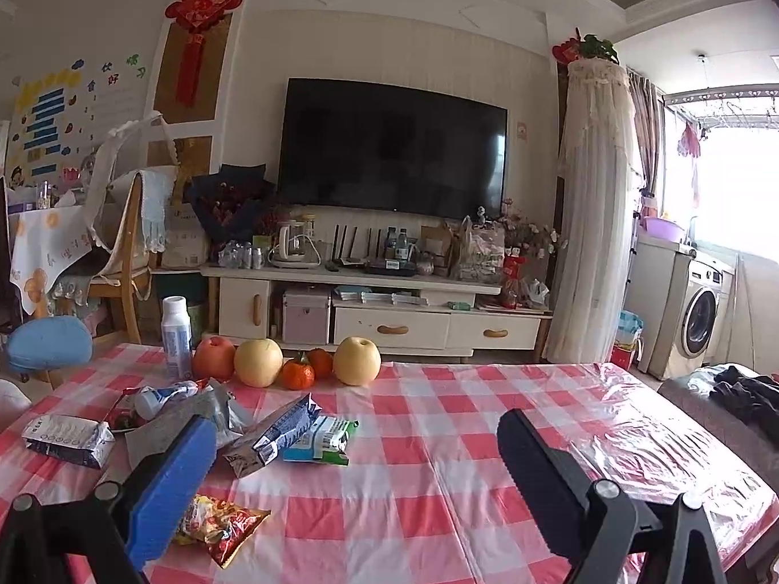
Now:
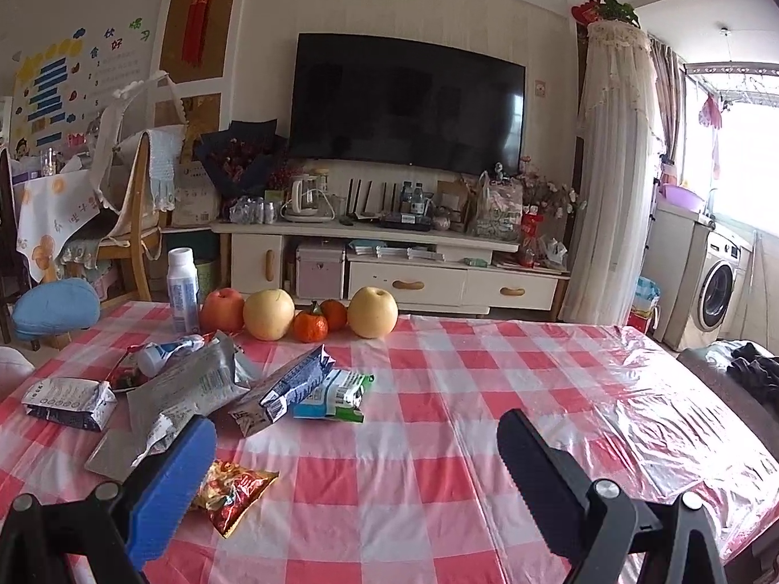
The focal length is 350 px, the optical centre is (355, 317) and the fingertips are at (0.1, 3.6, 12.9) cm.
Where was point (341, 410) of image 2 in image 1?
[327, 454]
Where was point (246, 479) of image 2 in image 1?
[241, 516]
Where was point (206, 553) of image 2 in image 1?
[205, 582]
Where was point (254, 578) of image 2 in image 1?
out of view
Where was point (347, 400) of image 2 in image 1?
[332, 444]
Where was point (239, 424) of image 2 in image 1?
[233, 466]
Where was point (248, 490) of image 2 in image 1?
[243, 526]
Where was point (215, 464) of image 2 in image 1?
[211, 501]
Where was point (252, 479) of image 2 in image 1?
[247, 516]
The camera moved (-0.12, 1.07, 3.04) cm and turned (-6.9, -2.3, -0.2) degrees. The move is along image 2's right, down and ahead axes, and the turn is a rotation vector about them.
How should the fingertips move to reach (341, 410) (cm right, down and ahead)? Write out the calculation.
Match in image 1: (327, 454)
Lens distortion: small
With the camera's turn undone = (327, 454) rotated by (6.9, 2.3, 0.2) degrees = (342, 407)
Shift in y = 407 − 410 = -3 px, too small to triangulate
Depth ≈ 35.2 cm
Right of the camera ≈ -1.5 cm
Down from the camera ≈ 9.6 cm
From the fingertips = (right, down, depth) − fingertips = (-1.5, 9.6, 35.2) − (0.1, 3.6, 12.9) = (-1.6, 6.0, 22.3) cm
Would the fingertips close on that exact spot? no
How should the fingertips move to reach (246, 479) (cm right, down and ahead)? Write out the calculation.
Match in image 1: (241, 516)
Lens distortion: too large to triangulate
Depth ≈ 26.0 cm
Right of the camera ≈ -9.1 cm
Down from the camera ≈ 13.5 cm
From the fingertips = (right, down, depth) − fingertips = (-9.1, 13.5, 26.0) − (0.1, 3.6, 12.9) = (-9.2, 9.9, 13.1) cm
Would the fingertips close on that exact spot? no
